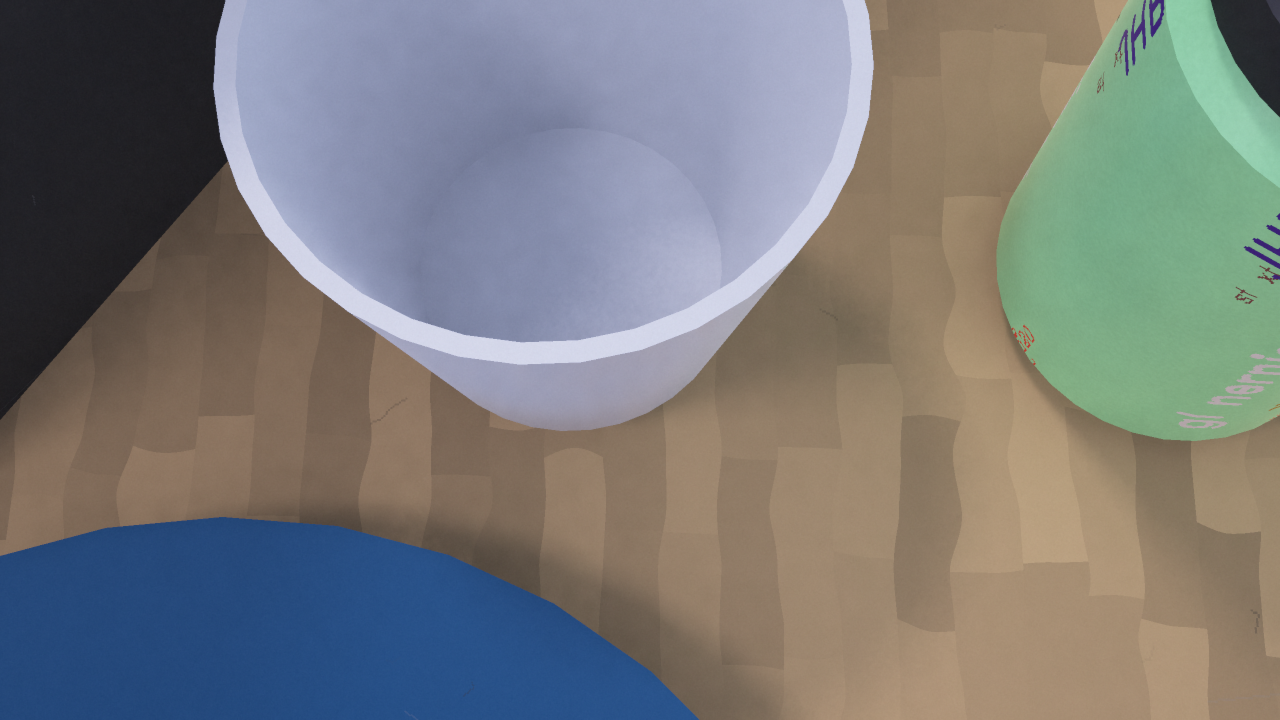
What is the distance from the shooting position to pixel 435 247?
277mm

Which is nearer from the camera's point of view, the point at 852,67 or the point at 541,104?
the point at 852,67

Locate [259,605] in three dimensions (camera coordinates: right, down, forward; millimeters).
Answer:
(-64, 41, 241)

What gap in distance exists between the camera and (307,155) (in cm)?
22.2

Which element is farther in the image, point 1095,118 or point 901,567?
point 901,567

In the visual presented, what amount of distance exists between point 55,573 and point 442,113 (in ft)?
0.341

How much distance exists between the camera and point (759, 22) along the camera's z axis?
230mm

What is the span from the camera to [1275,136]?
17.6cm

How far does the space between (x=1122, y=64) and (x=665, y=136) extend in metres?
0.097

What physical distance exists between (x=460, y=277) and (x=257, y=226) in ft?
0.140

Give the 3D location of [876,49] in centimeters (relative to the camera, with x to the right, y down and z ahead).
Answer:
(4.8, -6.3, 29.4)

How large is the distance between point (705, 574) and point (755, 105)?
3.31 inches

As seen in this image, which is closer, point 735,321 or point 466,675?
point 735,321

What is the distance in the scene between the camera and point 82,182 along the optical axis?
0.817ft

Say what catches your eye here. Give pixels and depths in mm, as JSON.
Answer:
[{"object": "cup", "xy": [544, 176], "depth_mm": 281}]

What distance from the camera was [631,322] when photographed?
10.72 inches

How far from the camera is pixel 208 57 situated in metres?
0.260

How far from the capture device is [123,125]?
0.819 feet
